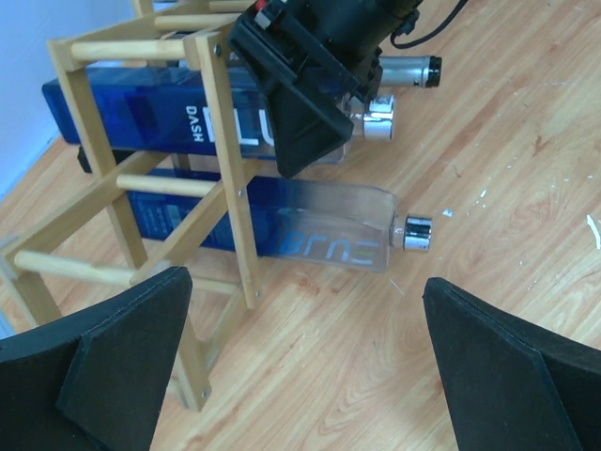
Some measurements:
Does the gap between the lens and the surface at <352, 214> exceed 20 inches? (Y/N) N
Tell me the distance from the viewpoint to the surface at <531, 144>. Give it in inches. About 16.3 inches
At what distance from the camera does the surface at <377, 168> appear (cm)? About 45.4 centimeters
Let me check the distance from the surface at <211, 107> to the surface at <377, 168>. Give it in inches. About 9.3 inches
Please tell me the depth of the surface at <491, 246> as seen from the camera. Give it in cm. About 40.5 centimeters
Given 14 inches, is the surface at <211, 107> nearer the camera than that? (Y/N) Y
